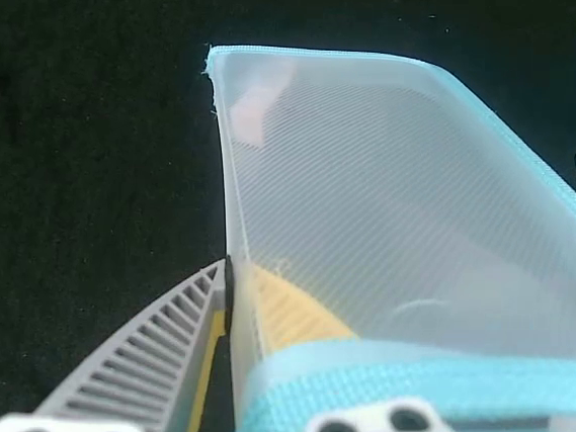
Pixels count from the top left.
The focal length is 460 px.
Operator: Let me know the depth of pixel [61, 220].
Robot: That's 237 mm.
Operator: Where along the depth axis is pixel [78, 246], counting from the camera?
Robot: It's 237 mm away.
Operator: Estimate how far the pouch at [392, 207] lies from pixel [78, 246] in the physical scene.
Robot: Roughly 159 mm in a straight line.
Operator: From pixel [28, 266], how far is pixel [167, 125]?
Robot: Straight line: 101 mm.
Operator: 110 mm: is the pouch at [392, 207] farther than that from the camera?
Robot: Yep.
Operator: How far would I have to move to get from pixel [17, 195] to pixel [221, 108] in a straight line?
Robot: Close to 115 mm.
